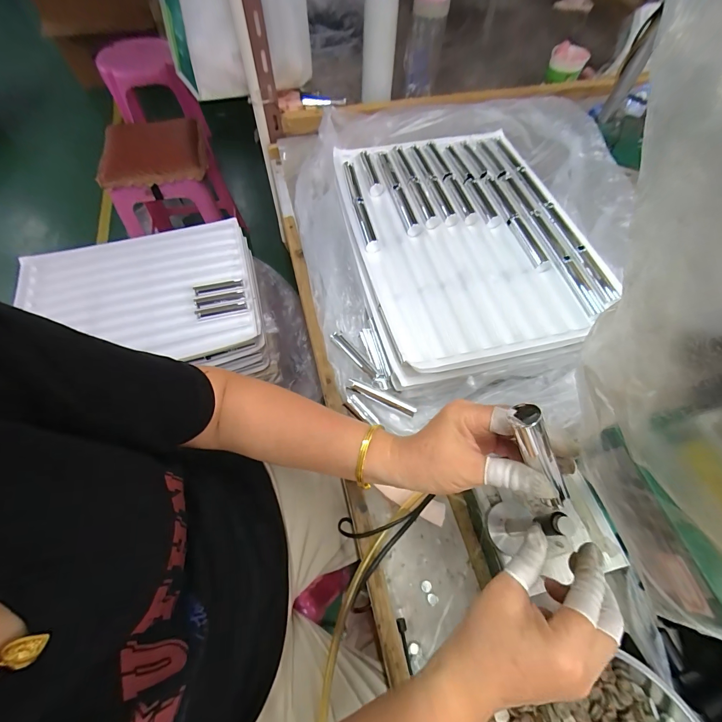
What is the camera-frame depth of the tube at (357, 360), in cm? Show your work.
Opposite edges: (334, 332), (387, 389)
Actual size across the view ≈ 10.6 cm
Size in the image = √((387 − 334)² + (389 − 332)²) = 78 px
Focal length ≈ 340 px
Distance = focal length × actual size ÷ size in the image = 340 × 10.6 ÷ 78 = 46.2 cm
